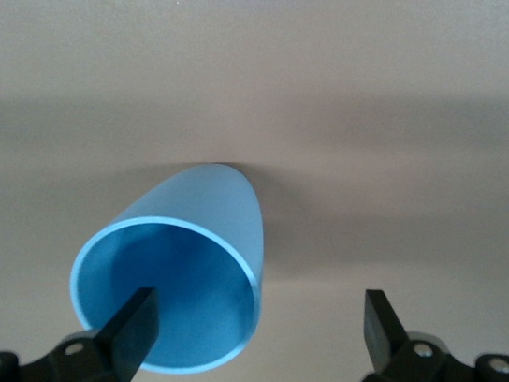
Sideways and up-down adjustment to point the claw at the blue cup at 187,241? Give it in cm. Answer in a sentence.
5.4 centimetres to the left and 0.4 centimetres up should do it.

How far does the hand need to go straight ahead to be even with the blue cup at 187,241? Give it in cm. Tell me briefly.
Roughly 7.2 centimetres.

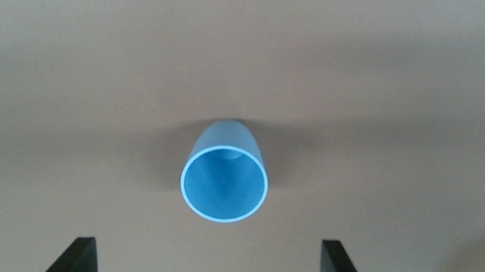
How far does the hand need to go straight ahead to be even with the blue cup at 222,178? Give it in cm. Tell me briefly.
Roughly 24.8 centimetres.

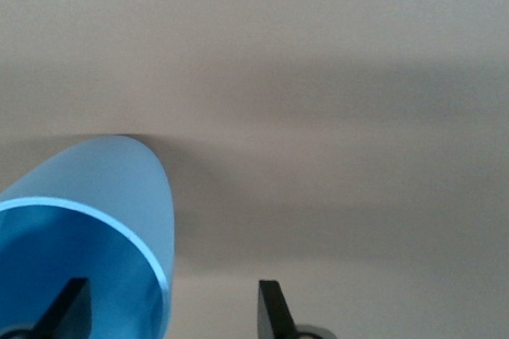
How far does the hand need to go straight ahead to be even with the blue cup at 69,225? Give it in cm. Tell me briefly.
Roughly 6.3 centimetres.

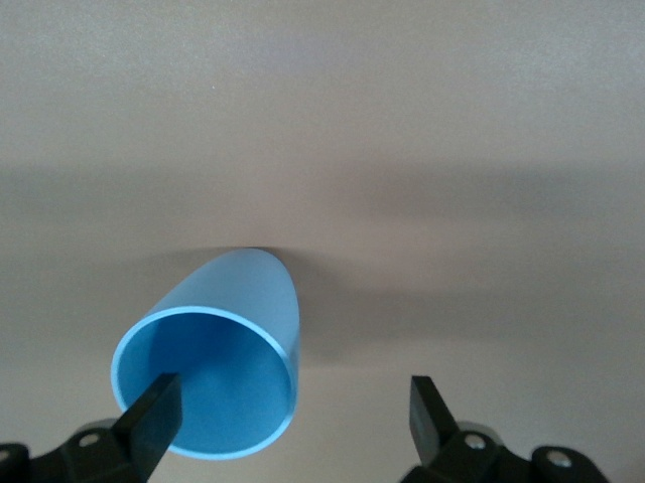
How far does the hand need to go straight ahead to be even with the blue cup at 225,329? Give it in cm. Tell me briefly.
Roughly 8.6 centimetres.

